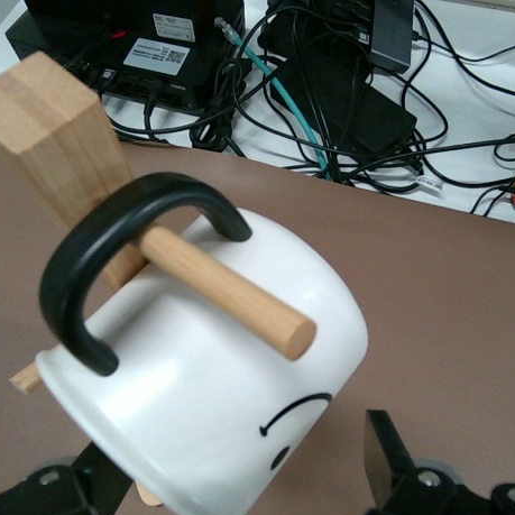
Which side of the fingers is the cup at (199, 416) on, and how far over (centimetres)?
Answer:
Left 1.3 centimetres
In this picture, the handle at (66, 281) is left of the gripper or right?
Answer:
Left
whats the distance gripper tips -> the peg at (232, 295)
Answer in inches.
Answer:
3.5 inches
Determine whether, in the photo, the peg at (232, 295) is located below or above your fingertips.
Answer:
Above
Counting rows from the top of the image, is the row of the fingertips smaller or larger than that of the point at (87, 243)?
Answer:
Larger
